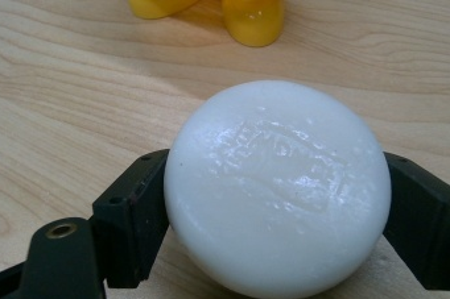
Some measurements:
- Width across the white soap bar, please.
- 59 mm.
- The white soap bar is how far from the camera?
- 72 mm.
